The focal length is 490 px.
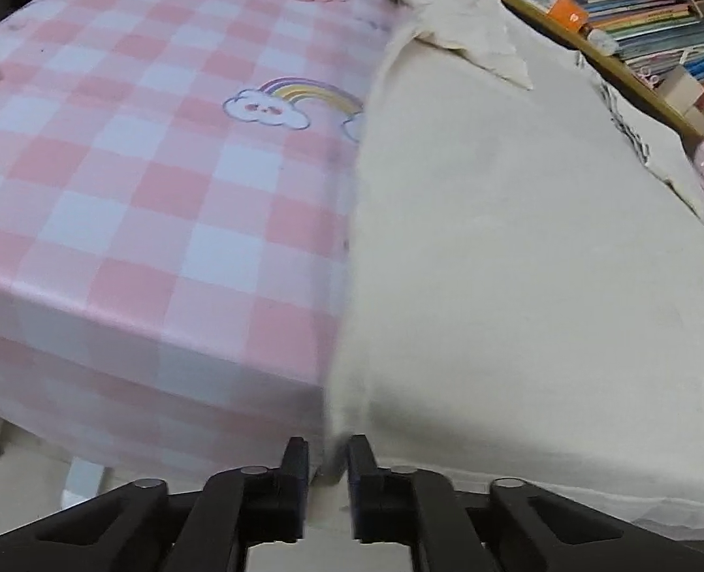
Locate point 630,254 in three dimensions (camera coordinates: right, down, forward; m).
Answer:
(0.198, -0.026, 0.310)

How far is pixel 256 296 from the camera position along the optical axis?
16.3 centimetres

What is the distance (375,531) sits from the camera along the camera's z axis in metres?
0.096

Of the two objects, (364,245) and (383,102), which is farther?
(383,102)

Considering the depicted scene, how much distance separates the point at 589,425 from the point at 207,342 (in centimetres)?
16.3

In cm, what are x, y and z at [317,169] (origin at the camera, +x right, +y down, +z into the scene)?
(-1.5, -5.2, 21.5)

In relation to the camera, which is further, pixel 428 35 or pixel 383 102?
pixel 428 35

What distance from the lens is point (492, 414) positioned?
0.175m

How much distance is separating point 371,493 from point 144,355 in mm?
87

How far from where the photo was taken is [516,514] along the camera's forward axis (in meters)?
0.079

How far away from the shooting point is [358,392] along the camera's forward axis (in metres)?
0.155

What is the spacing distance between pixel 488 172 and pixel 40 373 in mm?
253

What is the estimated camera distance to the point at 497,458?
0.560 ft

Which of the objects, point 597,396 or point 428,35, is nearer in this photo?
point 597,396

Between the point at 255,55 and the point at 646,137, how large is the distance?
495 mm

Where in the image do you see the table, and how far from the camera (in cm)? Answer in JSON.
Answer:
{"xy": [99, 174], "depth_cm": 16.7}

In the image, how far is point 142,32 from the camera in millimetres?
235

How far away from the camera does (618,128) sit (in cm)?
50.1
